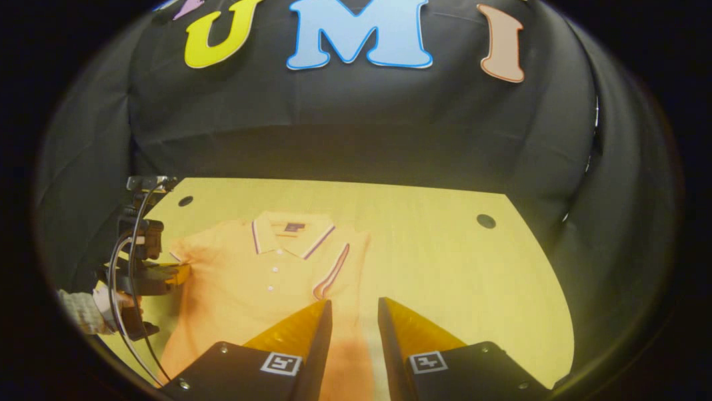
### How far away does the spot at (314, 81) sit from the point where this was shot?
450 millimeters

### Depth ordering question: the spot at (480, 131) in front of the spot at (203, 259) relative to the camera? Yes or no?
no

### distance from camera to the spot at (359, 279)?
323 millimeters

